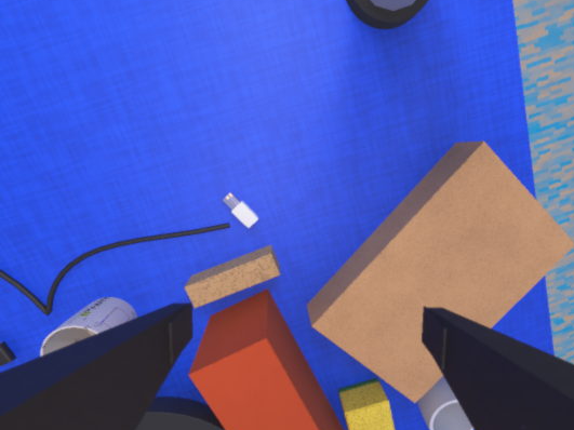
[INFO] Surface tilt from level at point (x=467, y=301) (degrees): 0
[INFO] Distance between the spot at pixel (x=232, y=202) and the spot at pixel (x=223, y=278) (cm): 8
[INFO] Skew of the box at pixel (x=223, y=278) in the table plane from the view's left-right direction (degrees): 21
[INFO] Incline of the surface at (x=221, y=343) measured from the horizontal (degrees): 90
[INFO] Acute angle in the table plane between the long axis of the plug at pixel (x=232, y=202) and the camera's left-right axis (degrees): 47
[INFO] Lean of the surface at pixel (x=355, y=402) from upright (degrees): 0
